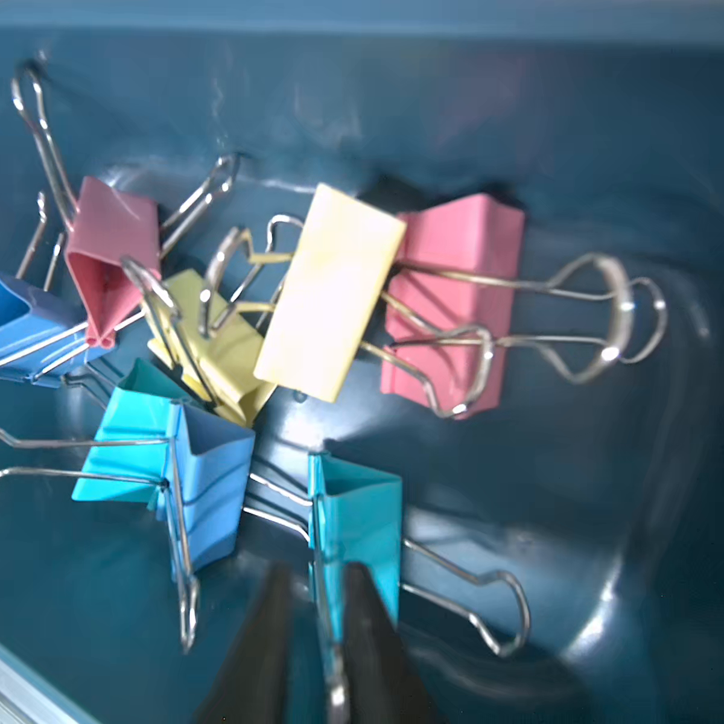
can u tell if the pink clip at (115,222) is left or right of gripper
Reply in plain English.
To line up with the pink clip at (115,222), the gripper must shift left.
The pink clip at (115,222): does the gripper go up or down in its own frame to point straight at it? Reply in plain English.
To aim directly at the pink clip at (115,222), the end effector must shift, in its own frame, up.
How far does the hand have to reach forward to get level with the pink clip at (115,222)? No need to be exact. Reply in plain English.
The approach depth from the fingertips to the pink clip at (115,222) is about 76 mm.
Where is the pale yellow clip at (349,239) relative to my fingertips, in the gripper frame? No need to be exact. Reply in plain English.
In the gripper's own frame, the offset from the fingertips to the pale yellow clip at (349,239) is 7 mm to the right, 66 mm up and 46 mm forward.
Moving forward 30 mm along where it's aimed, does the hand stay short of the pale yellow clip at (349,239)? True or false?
true
